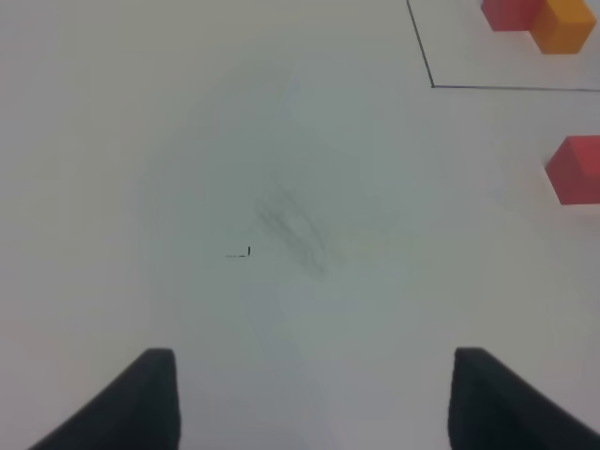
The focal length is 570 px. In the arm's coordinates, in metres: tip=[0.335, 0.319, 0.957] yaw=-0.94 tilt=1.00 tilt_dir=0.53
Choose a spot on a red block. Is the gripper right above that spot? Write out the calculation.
Red block: pixel (574, 168)
Spot straight below the gripper: below the picture
Gap right in the picture ≈ 0.249 m
Gap up in the picture ≈ 0.251 m
Picture right, in the arm's axes = (cos(yaw), sin(yaw)) = (cos(-0.94), sin(-0.94)) = (0.590, -0.808)
Picture up, in the arm's axes = (-sin(yaw), cos(yaw)) = (0.808, 0.590)
Move = gap right · picture right + gap up · picture up = 0.249 · (0.590, -0.808) + 0.251 · (0.808, 0.590) = (0.350, -0.053) m
New position = tip + move = (0.335, 0.319) + (0.350, -0.053) = (0.685, 0.266) m
Distance to move = √(0.350² + (-0.053)²) = 0.354 m
Lined up (within 0.02 m)? 0.354 ≥ 0.02, so no
